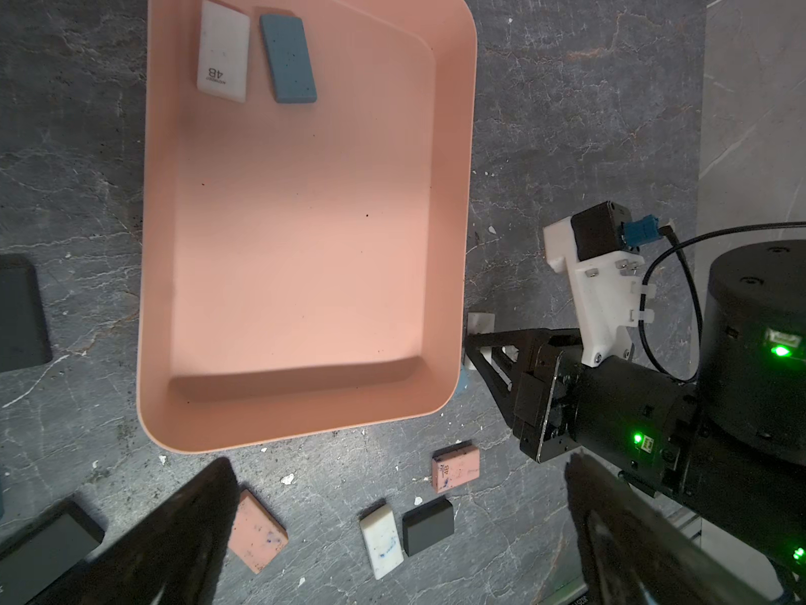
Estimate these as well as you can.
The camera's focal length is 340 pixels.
### I want a half-size crop that includes the white eraser at (224,26). Which half do I discard, left or right?
right

### Would a person facing the camera see the white eraser at (224,26) to the right of the dark grey eraser at (426,522)?
yes

### To make space for a caption beside the blue eraser at (285,43), away from the dark grey eraser at (426,522), should the image be padded on the left or right edge?
left

### Measuring in pixels up from the bottom edge of the photo, is the dark grey eraser at (426,522) at a greater height than the white eraser at (224,26)?
no

